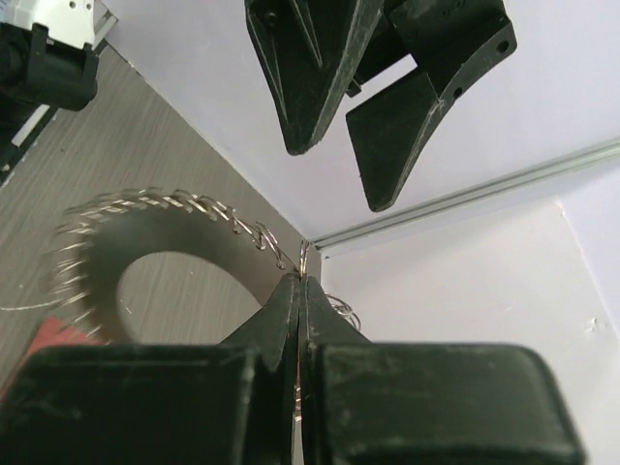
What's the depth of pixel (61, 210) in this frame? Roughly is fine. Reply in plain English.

In this image, the depth of pixel (61, 210) is roughly 0.48 m.

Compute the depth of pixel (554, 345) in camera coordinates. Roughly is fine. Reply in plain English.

The camera depth at pixel (554, 345) is 0.68 m.

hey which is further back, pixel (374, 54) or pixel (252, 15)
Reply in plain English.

Between pixel (374, 54) and pixel (252, 15), the one lying at greater depth is pixel (374, 54).

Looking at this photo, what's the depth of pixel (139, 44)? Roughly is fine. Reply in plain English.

Measured from the camera, pixel (139, 44) is 0.70 m away.

